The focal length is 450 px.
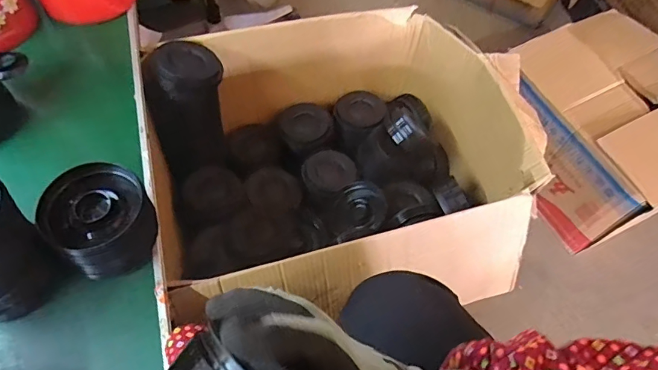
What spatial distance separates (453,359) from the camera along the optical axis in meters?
0.326

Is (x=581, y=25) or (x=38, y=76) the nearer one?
(x=38, y=76)

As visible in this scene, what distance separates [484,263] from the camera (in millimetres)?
765

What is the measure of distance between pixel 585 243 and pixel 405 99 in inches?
31.69

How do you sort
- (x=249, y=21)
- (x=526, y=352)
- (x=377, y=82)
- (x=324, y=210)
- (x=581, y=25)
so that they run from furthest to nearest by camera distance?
1. (x=249, y=21)
2. (x=581, y=25)
3. (x=377, y=82)
4. (x=324, y=210)
5. (x=526, y=352)

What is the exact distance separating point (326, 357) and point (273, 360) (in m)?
0.030

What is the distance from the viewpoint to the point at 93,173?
0.557m

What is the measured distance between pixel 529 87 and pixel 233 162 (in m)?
0.935

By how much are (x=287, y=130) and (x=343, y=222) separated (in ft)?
0.840

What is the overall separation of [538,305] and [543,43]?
2.743ft

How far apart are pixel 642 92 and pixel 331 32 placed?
0.966m

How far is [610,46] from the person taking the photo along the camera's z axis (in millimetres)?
1356

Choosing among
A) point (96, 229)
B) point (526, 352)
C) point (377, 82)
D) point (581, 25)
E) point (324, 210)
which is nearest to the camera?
point (526, 352)

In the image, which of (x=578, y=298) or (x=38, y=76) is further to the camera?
(x=578, y=298)

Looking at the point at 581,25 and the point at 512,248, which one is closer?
the point at 512,248

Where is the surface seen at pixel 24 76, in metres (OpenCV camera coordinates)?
(-0.514, -0.182, 0.764)

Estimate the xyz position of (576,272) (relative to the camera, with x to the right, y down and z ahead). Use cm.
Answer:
(78.3, 27.8, 143.0)

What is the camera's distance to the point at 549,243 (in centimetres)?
143.6

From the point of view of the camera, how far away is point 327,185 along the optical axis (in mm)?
970

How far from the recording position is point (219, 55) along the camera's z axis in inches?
36.38

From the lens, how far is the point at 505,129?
84.2cm

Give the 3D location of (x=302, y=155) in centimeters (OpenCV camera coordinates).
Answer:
(-6.3, -6.7, 106.3)

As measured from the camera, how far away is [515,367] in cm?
27.3
